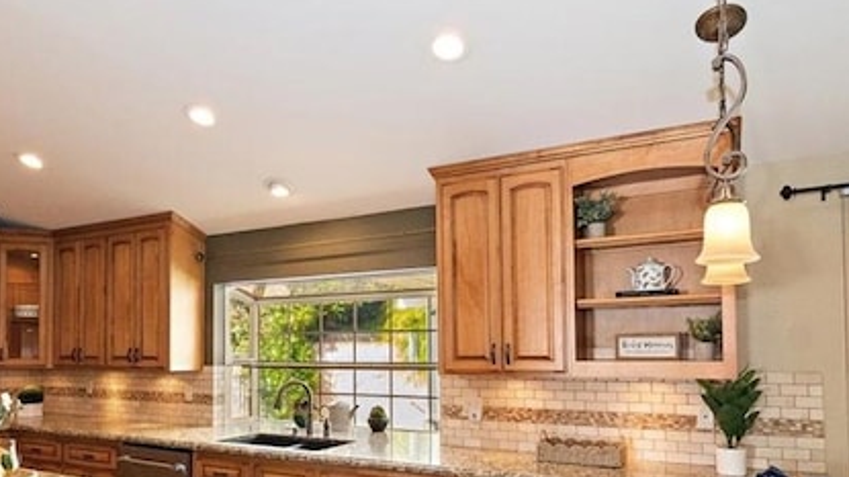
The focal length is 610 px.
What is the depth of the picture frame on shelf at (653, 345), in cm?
292.6
